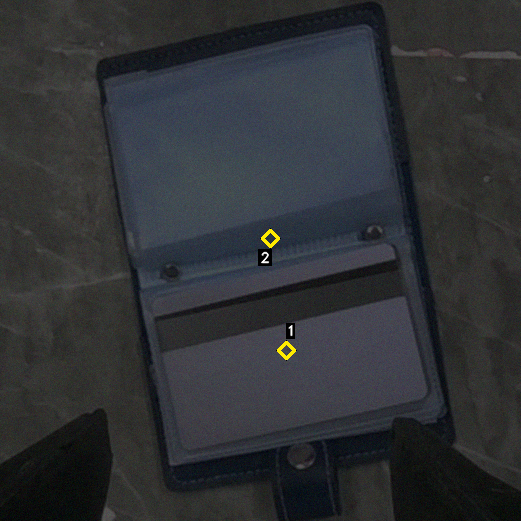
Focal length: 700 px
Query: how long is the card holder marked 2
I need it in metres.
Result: 0.172 meters
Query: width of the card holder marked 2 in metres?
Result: 0.102 meters
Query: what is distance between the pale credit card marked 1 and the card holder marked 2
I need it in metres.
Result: 0.039 meters
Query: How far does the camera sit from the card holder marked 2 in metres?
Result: 0.237 meters
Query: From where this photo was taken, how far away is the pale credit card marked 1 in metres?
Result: 0.239 meters
